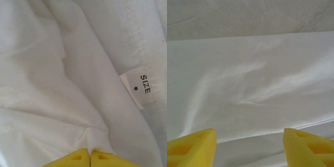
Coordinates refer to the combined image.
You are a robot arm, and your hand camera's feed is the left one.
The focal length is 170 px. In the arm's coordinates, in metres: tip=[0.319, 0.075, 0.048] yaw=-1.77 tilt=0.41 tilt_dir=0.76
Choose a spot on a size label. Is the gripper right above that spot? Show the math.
Size label: at (141, 86)
Where the gripper would land: (99, 141)
Gap right in the image ≈ 0.022 m
Gap up in the image ≈ 0.035 m
Image right, in the arm's axes = (cos(yaw), sin(yaw)) = (cos(-1.77), sin(-1.77)) = (-0.198, -0.980)
Image up, in the arm's axes = (-sin(yaw), cos(yaw)) = (0.980, -0.198)
Move = gap right × image right + gap up × image up = 0.022 × (-0.198, -0.980) + 0.035 × (0.980, -0.198) = (0.030, -0.028) m
New position = tip + move = (0.319, 0.075) + (0.030, -0.028) = (0.349, 0.047) m
Distance to move = √(0.030² + (-0.028)²) = 0.041 m
Lined up (within 0.02 m)? 0.041 ≥ 0.02, so no
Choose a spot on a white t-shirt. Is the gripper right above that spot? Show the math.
White t-shirt: at (16, 76)
Where the gripper would land: (99, 141)
Gap right in the image ≈ -0.063 m
Gap up in the image ≈ 0.040 m
Image right, in the arm's axes = (cos(yaw), sin(yaw)) = (cos(-1.77), sin(-1.77)) = (-0.198, -0.980)
Image up, in the arm's axes = (-sin(yaw), cos(yaw)) = (0.980, -0.198)
Move = gap right × image right + gap up × image up = -0.063 × (-0.198, -0.980) + 0.040 × (0.980, -0.198) = (0.052, 0.054) m
New position = tip + move = (0.319, 0.075) + (0.052, 0.054) = (0.371, 0.129) m
Distance to move = √(0.052² + 0.054²) = 0.075 m
Lined up (within 0.02 m)? 0.075 ≥ 0.02, so no
